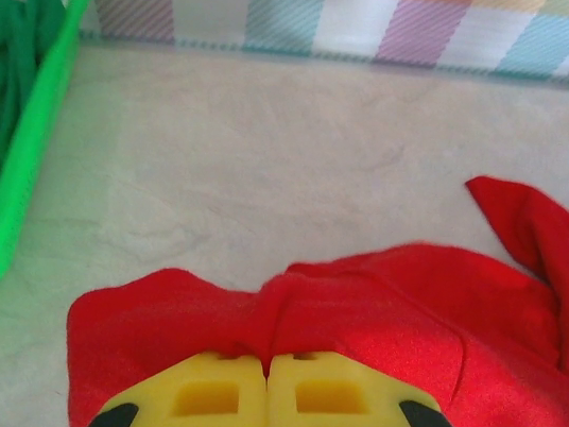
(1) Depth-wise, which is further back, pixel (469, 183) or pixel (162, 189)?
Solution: pixel (469, 183)
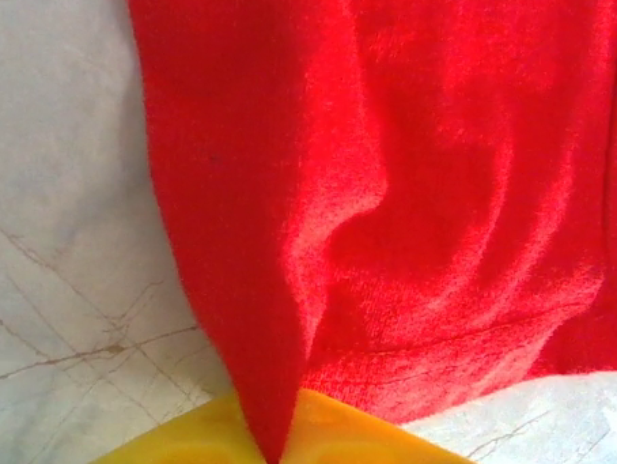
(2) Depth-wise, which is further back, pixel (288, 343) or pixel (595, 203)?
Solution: pixel (595, 203)
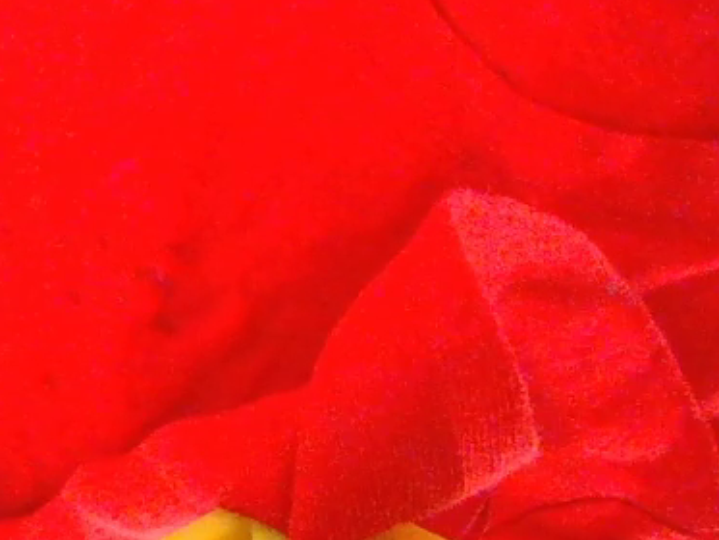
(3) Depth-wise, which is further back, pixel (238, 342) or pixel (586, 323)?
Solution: pixel (238, 342)
